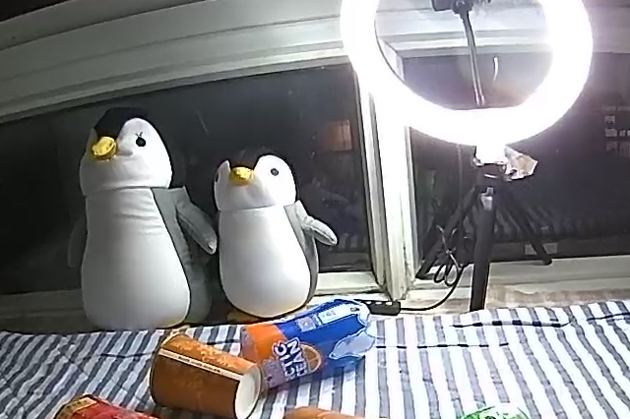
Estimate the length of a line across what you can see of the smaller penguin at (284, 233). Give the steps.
Actual span ~ 14.7 cm
Opposite edges: (217, 239), (331, 230)
Apparent span = sqrt((331 - 217)**2 + (239 - 230)**2) = 114 px
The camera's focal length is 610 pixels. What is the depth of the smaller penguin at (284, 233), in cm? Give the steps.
Distance = focal length * actual span / apparent span = 610 * 14.7 / 114 = 78.7 cm
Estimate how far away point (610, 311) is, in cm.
66.2
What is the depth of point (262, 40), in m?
0.736
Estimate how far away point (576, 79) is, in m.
0.565
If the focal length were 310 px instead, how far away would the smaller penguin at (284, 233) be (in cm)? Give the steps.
Distance = focal length * actual span / apparent span = 310 * 14.7 / 114 = 40.0 cm
